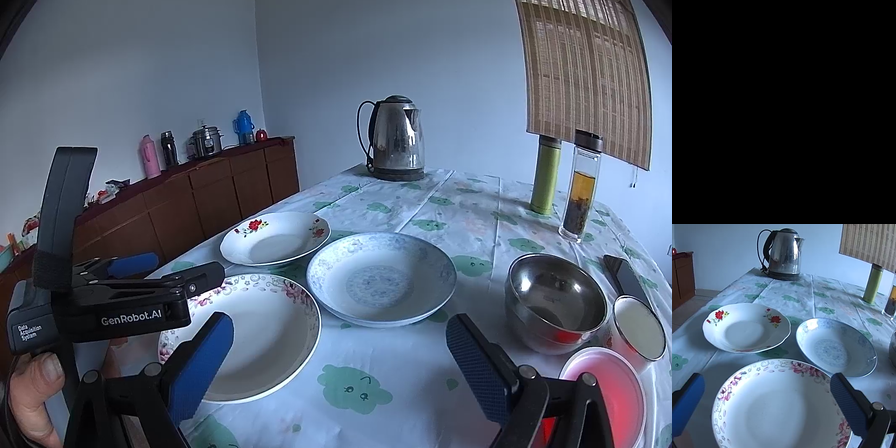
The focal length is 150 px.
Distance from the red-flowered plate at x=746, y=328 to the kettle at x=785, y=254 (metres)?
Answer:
~0.467 m
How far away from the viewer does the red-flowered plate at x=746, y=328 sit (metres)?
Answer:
~0.325 m
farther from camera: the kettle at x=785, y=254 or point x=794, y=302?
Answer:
The kettle at x=785, y=254
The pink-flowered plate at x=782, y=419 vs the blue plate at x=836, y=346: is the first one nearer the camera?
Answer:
Yep
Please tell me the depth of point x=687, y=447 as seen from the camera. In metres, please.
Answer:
~0.117 m
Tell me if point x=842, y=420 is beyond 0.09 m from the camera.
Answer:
Yep
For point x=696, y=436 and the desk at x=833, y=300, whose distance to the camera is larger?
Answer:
The desk at x=833, y=300
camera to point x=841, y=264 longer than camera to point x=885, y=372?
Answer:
Yep
